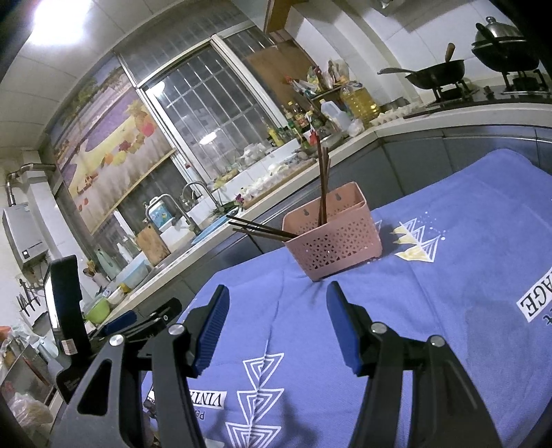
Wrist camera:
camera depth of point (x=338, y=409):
177mm
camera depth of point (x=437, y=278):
236mm
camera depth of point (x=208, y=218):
1345mm
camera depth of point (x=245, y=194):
968mm
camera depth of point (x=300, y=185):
863mm
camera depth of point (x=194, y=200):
1380mm
